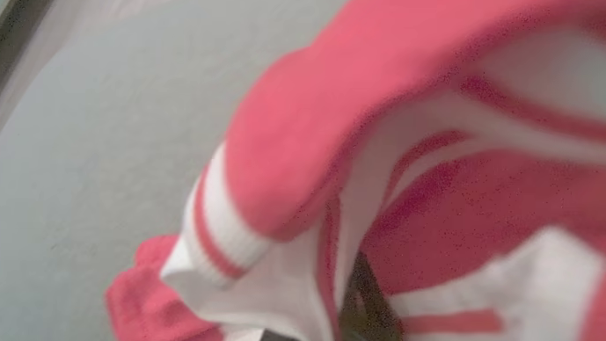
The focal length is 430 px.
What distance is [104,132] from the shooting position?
39.6 centimetres

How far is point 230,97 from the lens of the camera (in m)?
0.314

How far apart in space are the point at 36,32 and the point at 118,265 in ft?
6.883

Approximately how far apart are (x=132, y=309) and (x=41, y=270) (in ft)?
0.557

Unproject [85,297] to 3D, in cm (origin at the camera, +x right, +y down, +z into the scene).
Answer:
(-15.3, 9.0, 30.2)

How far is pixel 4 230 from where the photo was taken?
42.4 cm

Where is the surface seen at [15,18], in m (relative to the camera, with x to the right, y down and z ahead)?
(-1.381, -0.727, 2.224)

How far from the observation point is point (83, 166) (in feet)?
1.277

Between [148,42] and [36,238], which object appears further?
[148,42]

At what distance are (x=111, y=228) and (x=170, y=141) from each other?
0.251ft

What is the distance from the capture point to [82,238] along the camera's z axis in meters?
0.336

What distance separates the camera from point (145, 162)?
0.334 meters

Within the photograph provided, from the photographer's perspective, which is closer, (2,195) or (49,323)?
(49,323)

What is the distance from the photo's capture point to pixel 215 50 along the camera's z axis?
0.362 m

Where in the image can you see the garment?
[466, 9]

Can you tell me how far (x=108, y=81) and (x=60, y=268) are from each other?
198mm

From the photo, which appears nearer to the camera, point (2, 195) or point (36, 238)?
point (36, 238)

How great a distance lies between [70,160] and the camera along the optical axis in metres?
0.409
